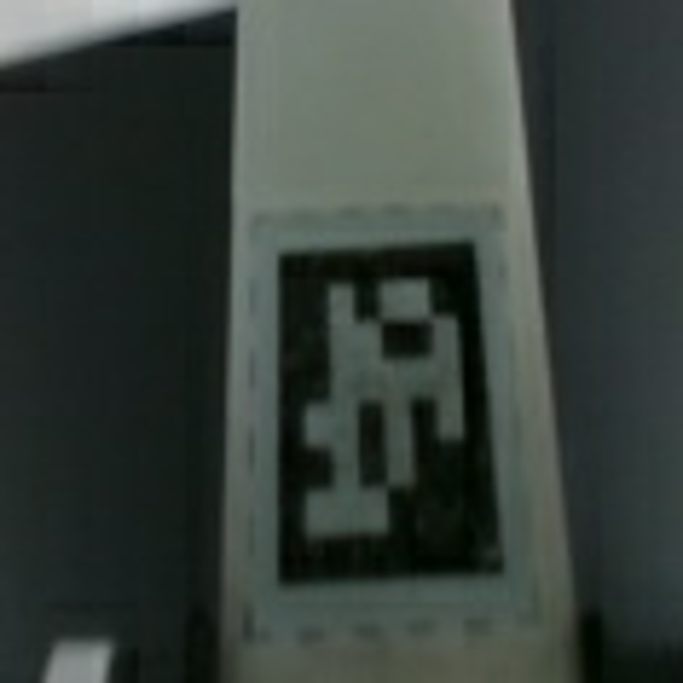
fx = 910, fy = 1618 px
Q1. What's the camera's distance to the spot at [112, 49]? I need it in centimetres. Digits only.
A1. 23.4

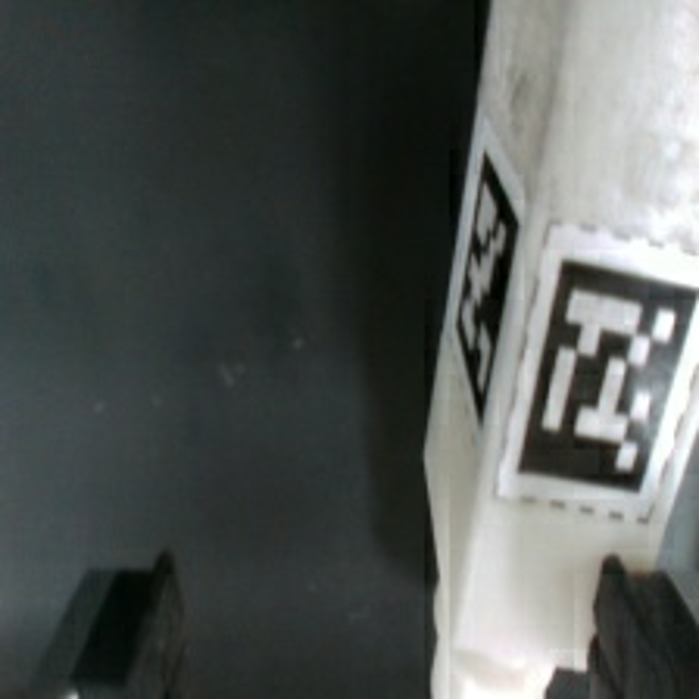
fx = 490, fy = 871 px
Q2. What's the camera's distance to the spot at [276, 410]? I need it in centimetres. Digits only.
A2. 10.5

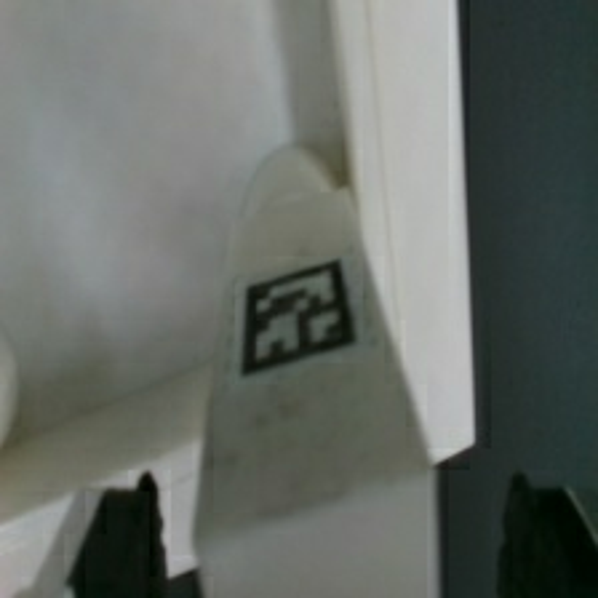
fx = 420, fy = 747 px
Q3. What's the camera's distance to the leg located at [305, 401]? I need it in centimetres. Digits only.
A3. 6.6

